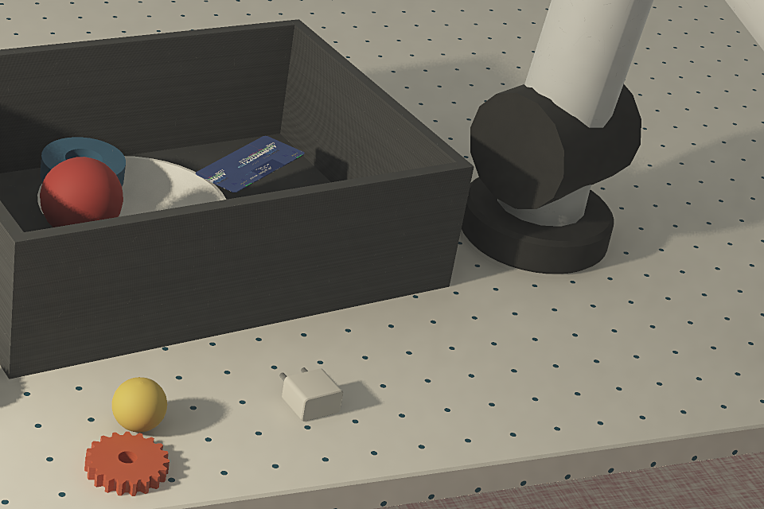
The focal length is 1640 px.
Query: From this vantage point, how far off is the ball seen at <139, 404> in m? Round it. Answer in JSON.
Result: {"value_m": 1.2}
Query: Work out how far the charger seen at <311, 394> is from the camera's viewpoint. [m] Round it. Answer in JSON.
Result: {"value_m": 1.2}
Query: Find the real distance, not the image one, between the gear seen at <122, 474> and the card seen at <250, 164>. [m] Round it. Answer in JSON.
Result: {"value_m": 0.4}
Query: How far away from the viewer does the gear seen at <122, 474> sit in m? Round it. Answer in JSON.
Result: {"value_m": 1.1}
Query: Which would the camera see as farther away: the card seen at <250, 164> or the surface at <211, 14>? Answer in JSON.
Result: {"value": "surface at <211, 14>"}
Query: Find the distance between the surface at <388, 265> and the camera. [m] Round it. Answer in JSON.
Result: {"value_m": 1.4}
